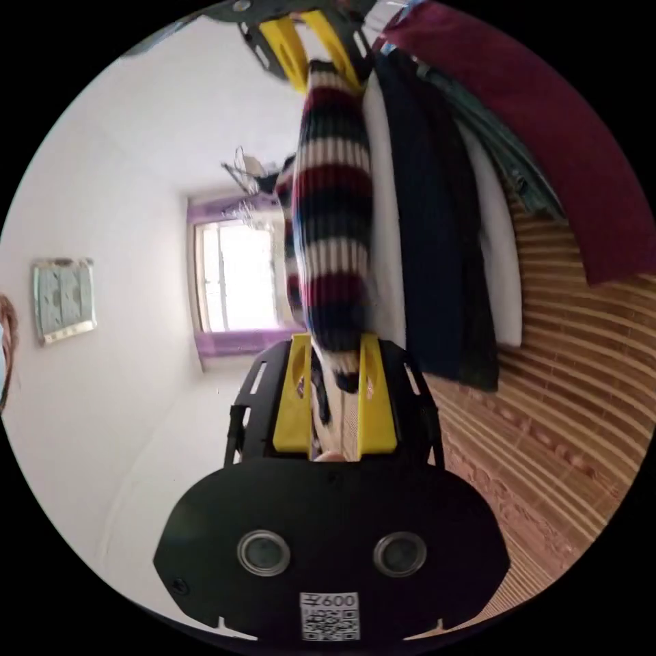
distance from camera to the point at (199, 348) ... 3.9 m
